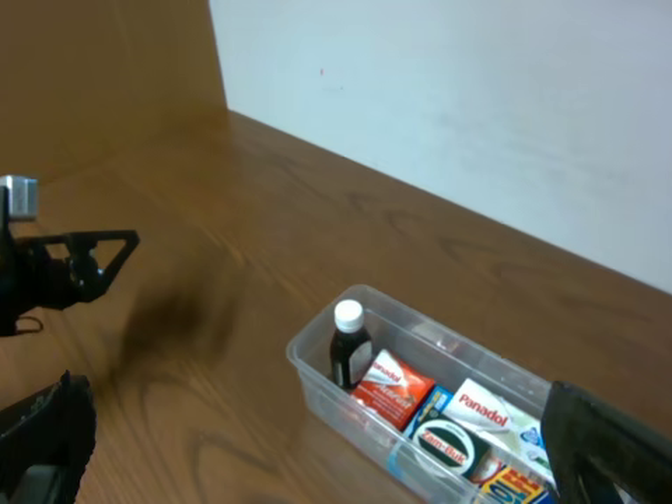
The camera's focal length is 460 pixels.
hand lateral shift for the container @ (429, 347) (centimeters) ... right 12
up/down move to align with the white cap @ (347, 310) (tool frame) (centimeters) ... down 19
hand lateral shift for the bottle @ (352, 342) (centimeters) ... right 4
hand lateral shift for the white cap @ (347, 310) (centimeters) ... right 3
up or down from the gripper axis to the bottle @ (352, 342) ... down
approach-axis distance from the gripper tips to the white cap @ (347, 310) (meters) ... 0.34
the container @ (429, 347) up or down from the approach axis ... down
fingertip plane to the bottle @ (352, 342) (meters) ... 0.34
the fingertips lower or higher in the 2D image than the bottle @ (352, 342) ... lower
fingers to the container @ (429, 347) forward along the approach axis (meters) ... 0.35
